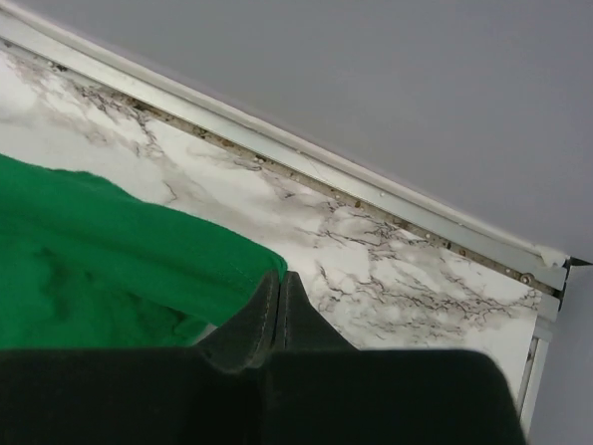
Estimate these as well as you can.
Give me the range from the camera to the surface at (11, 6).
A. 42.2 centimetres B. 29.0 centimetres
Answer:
B
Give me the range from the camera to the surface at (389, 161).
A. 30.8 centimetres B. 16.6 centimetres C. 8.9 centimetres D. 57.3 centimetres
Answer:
A
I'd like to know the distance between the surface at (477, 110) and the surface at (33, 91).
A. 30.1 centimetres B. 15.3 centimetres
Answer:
A
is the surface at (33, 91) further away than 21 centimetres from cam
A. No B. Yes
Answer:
B
